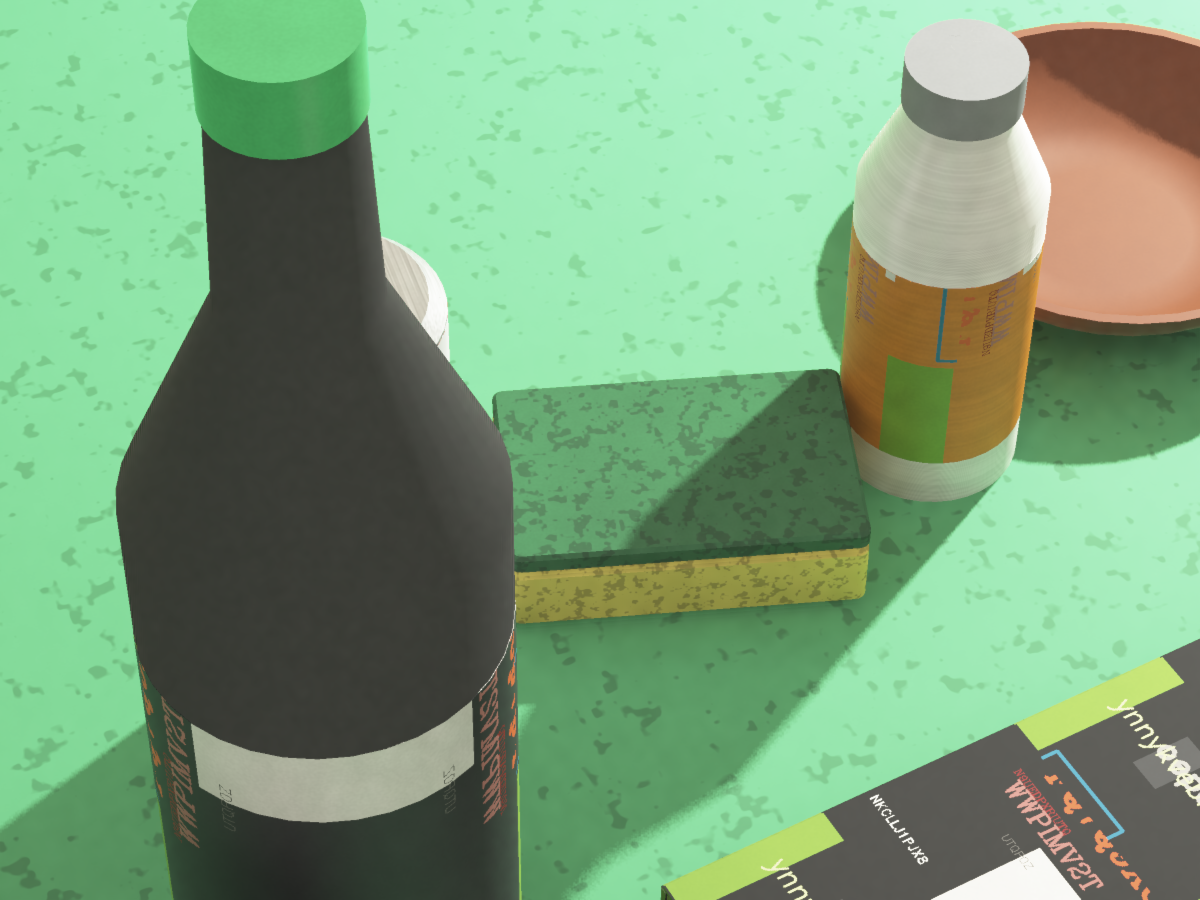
How far back from the lens is the sponge at (683, 495)? Give it in meters. Leave out the unit.
Answer: 0.875
Q: distance between point (118, 432) and the bottle at (945, 269)? Give it in meters. Leave out the unit.
Answer: 0.231
What is the depth value of the bottle at (945, 269)? Give it in meters. Leave out the unit.
Answer: 0.847
How far apart, point to point, are the sponge at (683, 495) and point (623, 322)? Give it in meters. Leave out the unit.
Answer: 0.094
Point (698, 104) further away than point (134, 705)?
Answer: yes
Need depth of point (996, 295) from the camera. Give it in meters. Leave out the unit.
Answer: 0.857
Point (340, 287) and point (623, 322): which is further from the camera?
Answer: point (623, 322)
In this picture, how far from the camera is point (118, 432)? Give it in meters. Leave out the unit.
Answer: 0.925
